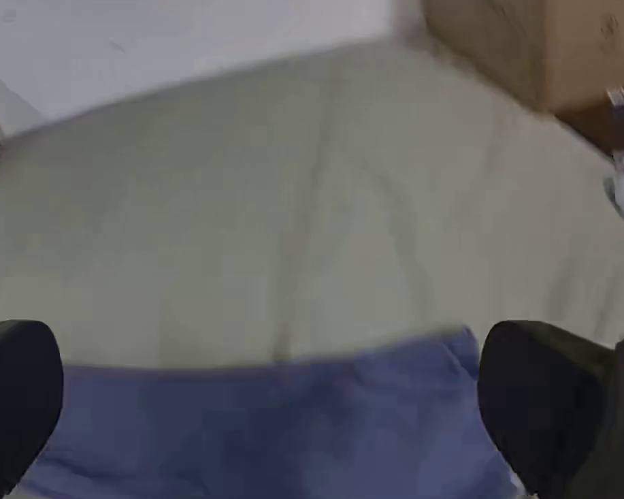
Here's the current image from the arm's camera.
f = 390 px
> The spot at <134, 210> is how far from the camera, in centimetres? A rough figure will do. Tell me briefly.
In camera coordinates, the spot at <134, 210> has a depth of 60 centimetres.
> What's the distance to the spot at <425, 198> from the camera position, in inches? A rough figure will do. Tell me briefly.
Seen from the camera, the spot at <425, 198> lies at a depth of 20 inches.
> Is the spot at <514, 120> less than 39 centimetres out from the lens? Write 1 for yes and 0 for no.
0
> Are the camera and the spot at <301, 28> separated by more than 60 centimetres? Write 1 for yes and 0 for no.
1
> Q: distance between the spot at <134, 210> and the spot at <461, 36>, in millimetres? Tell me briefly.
A string stretched from the spot at <134, 210> to the spot at <461, 36> would measure 800 millimetres.
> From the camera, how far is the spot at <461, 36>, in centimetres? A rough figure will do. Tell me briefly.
The spot at <461, 36> sits 77 centimetres from the camera.
